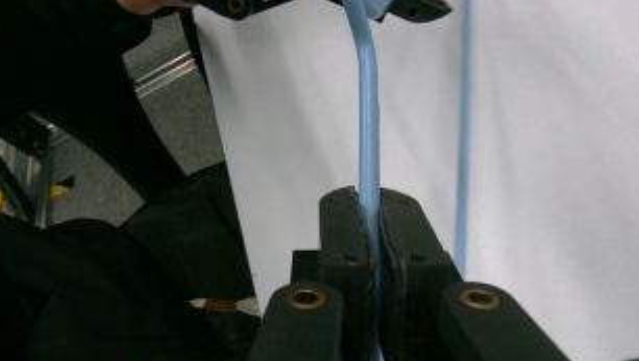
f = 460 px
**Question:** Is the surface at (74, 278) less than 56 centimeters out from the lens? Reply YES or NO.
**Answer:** YES

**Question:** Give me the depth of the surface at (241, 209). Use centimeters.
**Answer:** It's 26.6 centimeters away.

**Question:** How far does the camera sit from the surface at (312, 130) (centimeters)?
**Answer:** I'd say 27.8 centimeters.

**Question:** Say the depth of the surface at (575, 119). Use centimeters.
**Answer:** The camera is 22.2 centimeters from the surface at (575, 119).

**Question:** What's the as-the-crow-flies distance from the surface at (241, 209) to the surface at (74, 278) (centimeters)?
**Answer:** roughly 11.2 centimeters

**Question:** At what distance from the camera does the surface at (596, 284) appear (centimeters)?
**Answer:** Around 18.4 centimeters.

